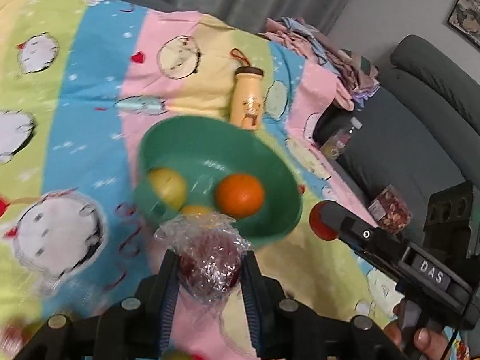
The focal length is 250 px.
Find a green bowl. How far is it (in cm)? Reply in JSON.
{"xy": [206, 150], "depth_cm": 37.1}
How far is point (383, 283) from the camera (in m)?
0.391
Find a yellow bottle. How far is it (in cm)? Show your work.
Location: (247, 106)
Opposite edges: (232, 96), (263, 98)
Size in the image = √((263 - 232)² + (98 - 96)²) = 31 px
Actual size ≈ 6.5 cm
Distance from the camera = focal length × actual size / size in the image = 250 × 6.5 / 31 = 52.4 cm
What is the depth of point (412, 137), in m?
0.636
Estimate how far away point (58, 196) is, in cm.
24.9
